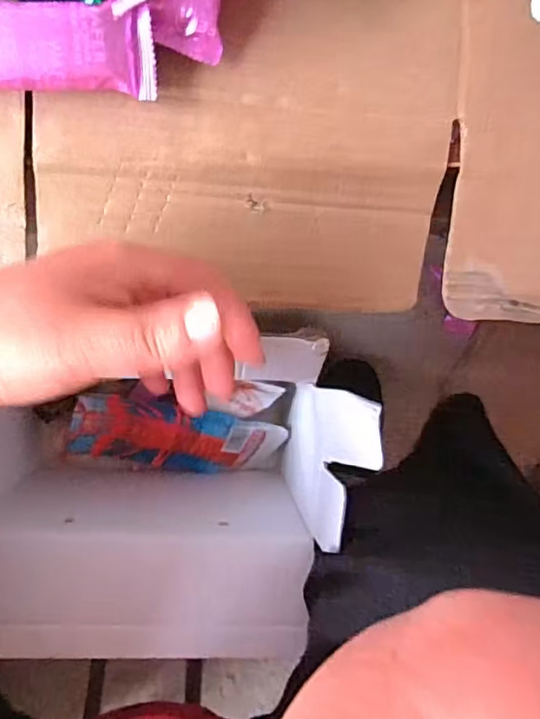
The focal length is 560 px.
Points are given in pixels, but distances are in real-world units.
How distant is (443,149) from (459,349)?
1.749ft

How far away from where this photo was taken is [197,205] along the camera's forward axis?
29.9 cm

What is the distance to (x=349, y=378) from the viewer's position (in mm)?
755

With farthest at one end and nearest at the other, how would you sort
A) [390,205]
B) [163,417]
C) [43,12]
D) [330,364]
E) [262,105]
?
[330,364] > [163,417] > [390,205] > [262,105] > [43,12]

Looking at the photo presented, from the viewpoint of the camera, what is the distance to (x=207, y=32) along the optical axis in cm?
26.3

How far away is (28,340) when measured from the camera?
18.8 cm

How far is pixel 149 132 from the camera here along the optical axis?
27.7 cm

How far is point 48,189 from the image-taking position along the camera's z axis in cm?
27.9

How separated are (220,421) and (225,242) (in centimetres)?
26.3

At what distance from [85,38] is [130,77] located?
2.6 centimetres

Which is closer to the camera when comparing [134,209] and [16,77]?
[16,77]

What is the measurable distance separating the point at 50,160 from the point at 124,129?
4.1 centimetres

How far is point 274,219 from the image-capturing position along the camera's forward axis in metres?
0.309

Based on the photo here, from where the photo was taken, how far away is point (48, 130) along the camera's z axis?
267 mm

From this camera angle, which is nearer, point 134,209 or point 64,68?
point 64,68

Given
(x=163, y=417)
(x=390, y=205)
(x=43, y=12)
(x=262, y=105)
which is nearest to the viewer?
(x=43, y=12)

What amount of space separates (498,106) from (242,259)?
0.164 m

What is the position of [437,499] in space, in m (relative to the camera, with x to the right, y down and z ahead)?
(0.133, 0.110, 0.467)

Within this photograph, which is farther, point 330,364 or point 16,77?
point 330,364

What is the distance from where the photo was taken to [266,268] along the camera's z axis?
1.047 ft

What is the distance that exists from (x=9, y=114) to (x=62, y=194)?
0.148 ft

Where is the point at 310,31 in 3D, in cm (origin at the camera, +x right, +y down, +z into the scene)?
(2.1, -17.2, 28.4)

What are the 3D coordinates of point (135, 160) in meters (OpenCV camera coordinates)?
(-0.070, -0.104, 0.280)
